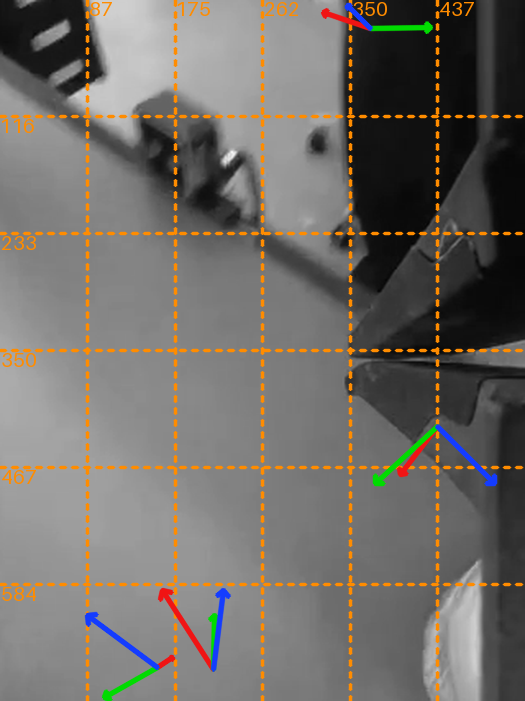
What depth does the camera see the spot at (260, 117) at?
Approximately 68.8 inches.
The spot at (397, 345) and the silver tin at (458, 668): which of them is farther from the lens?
The silver tin at (458, 668) is deeper.
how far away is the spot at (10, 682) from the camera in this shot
About 7.9 inches from the camera.
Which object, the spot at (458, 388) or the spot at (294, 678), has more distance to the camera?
The spot at (294, 678) lies farther out.
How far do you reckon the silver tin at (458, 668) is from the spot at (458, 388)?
Roughly 6.3 inches.
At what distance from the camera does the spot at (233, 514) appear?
Around 9.4 inches.
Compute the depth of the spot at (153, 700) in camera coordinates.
Its depth is about 7.7 inches.
